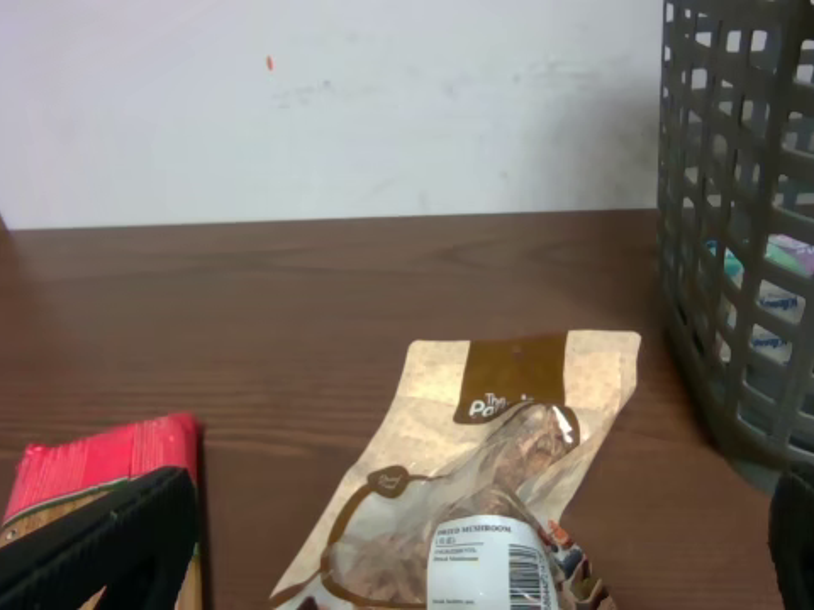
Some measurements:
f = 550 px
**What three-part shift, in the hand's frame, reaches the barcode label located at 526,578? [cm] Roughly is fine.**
Right by 3 centimeters, down by 11 centimeters, forward by 7 centimeters.

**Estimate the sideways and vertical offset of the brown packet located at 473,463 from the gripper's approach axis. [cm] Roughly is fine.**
Right by 1 centimeter, down by 13 centimeters.

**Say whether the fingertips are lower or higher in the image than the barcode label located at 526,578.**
The fingertips are higher in the image.

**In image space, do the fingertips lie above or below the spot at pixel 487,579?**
In the image, the fingertips are above the spot at pixel 487,579.

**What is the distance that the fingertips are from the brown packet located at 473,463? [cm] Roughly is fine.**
20 centimeters.

